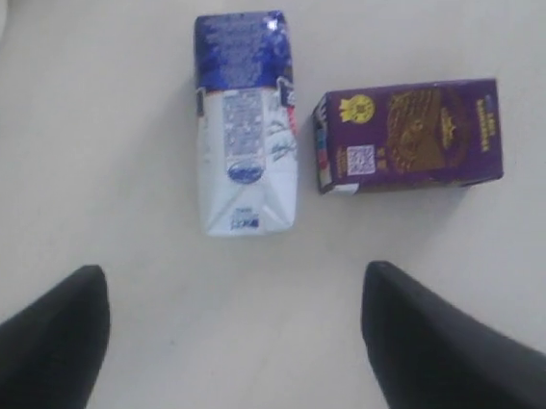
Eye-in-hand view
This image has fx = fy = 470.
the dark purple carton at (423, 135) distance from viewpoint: 9 inches.
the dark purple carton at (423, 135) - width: 2 inches.
